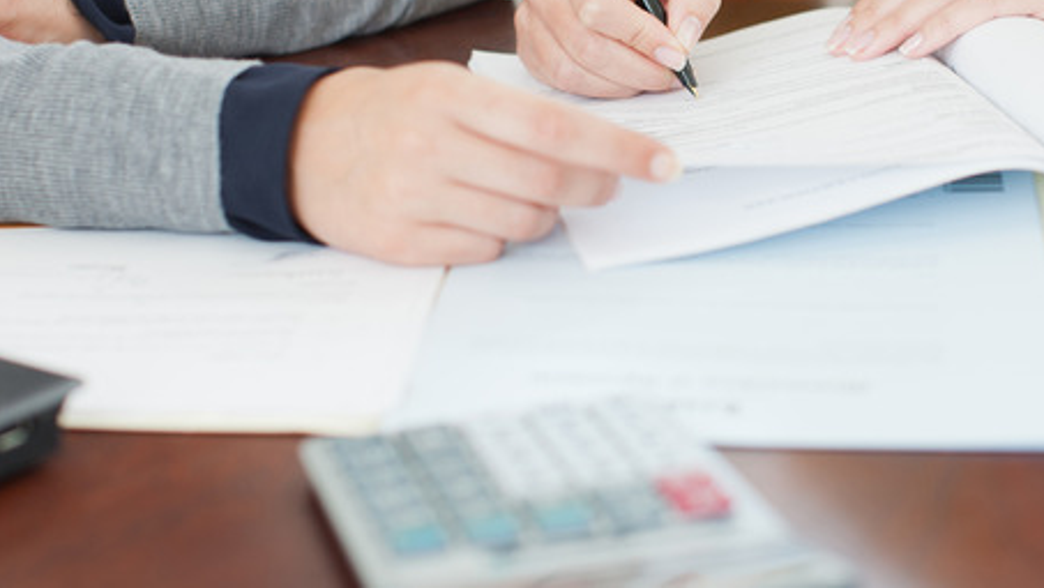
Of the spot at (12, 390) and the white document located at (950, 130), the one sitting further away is the white document located at (950, 130).
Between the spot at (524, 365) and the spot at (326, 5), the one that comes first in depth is the spot at (524, 365).
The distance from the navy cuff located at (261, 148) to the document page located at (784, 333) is 201 mm.
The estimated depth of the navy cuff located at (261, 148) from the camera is 765 mm.
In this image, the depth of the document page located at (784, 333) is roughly 705 mm.
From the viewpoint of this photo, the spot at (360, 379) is 679 mm away.
